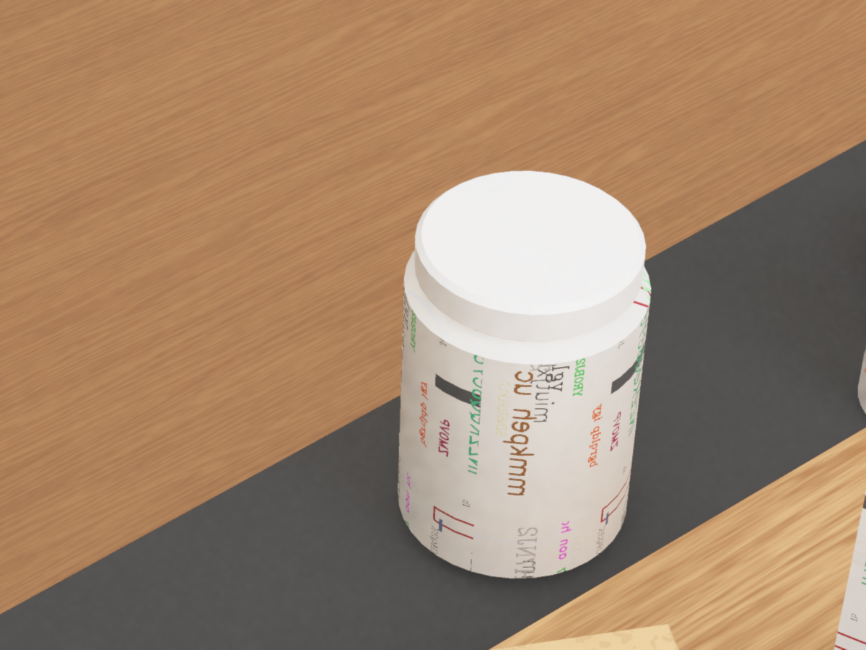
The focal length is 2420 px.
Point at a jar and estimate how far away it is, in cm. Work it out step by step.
Pixel: (521, 373)
Opposite edges: (498, 576), (538, 172)
Size in the image = √((538 − 498)² + (576 − 172)²) = 406 px
True size ≈ 14.1 cm
Depth = focal length × true size / size in the image = 2420 × 14.1 / 406 = 84.0 cm
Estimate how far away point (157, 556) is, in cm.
85.4
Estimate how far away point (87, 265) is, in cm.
194.5
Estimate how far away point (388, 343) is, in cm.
188.3
